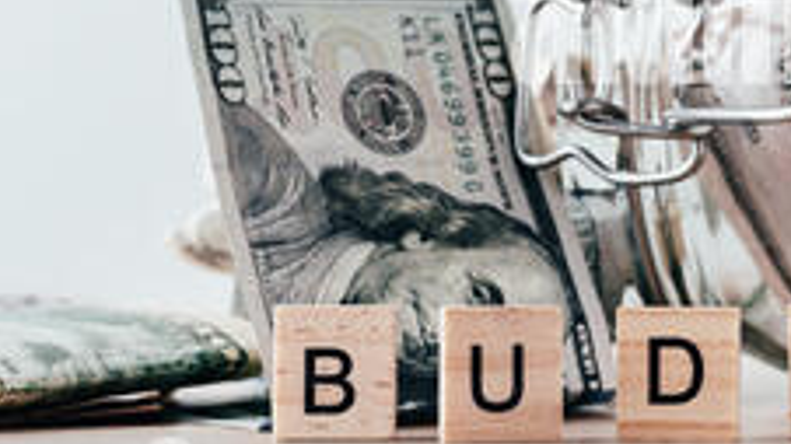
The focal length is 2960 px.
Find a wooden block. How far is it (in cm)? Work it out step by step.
Position in the image: (502, 375)
Edge pixels: (498, 442), (505, 309)
Apparent span = √((505 − 498)² + (442 − 309)²) = 133 px
True span ≈ 2.2 cm
Distance = focal length × true span ÷ apparent span = 2960 × 2.2 ÷ 133 = 49.0 cm
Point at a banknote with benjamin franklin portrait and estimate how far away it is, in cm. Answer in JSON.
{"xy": [383, 159], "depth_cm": 54.7}
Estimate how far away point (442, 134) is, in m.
0.556
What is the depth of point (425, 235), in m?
0.542
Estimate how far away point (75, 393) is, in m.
0.532
